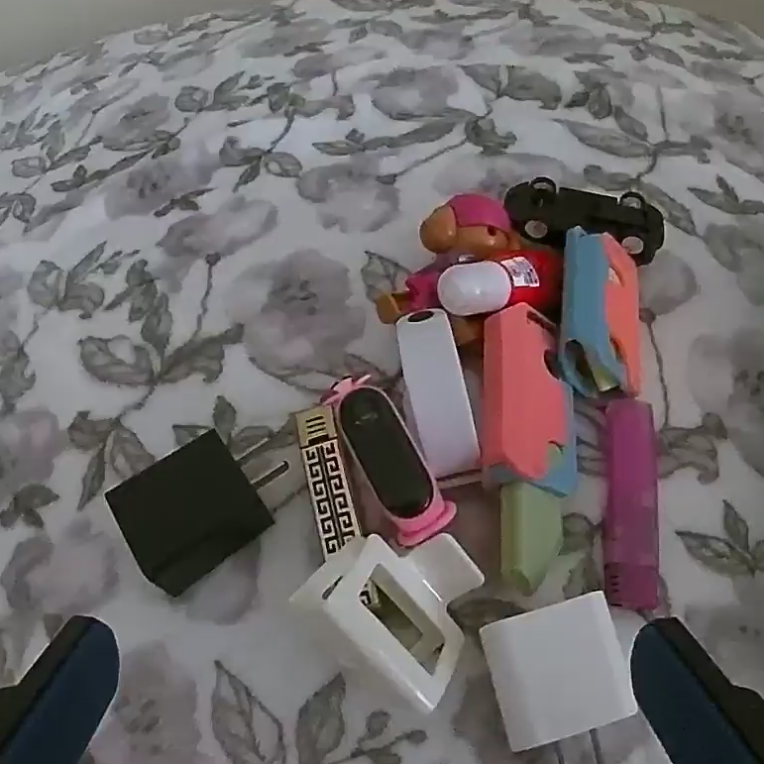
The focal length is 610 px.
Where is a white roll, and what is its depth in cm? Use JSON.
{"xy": [439, 392], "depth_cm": 19.9}
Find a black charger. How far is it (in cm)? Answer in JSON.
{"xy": [188, 526], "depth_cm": 21.1}
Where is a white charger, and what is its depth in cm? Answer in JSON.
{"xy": [558, 682], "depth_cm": 16.9}
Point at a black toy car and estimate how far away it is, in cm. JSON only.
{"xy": [583, 216], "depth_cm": 24.8}
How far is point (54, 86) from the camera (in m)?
0.467
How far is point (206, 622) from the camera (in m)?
0.220
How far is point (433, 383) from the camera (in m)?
0.199
